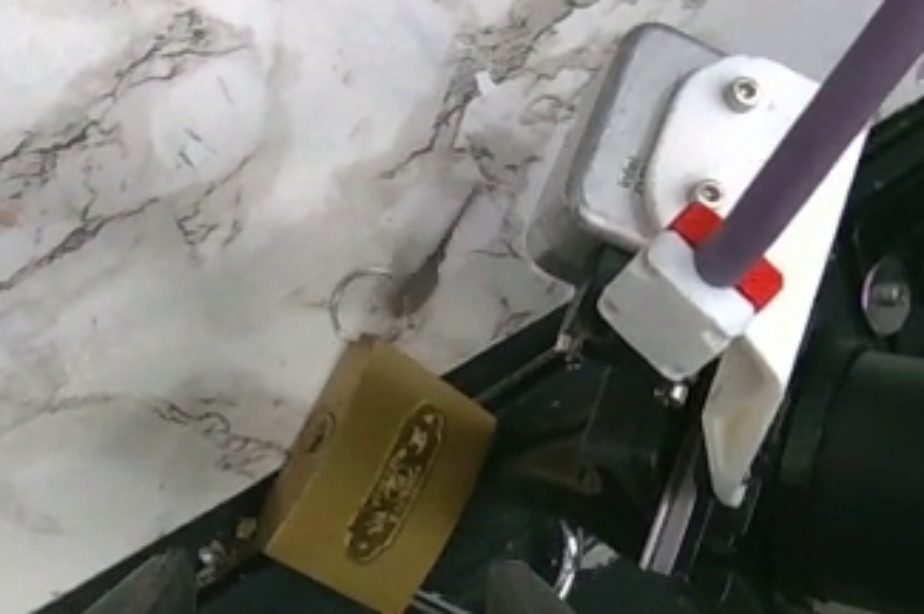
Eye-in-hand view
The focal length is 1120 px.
(1) 30 mm wide hole, the small brass padlock pass or not
(yes/no)
Solution: no
(2) Quick one: depth of the small brass padlock?
Solution: roughly 305 mm
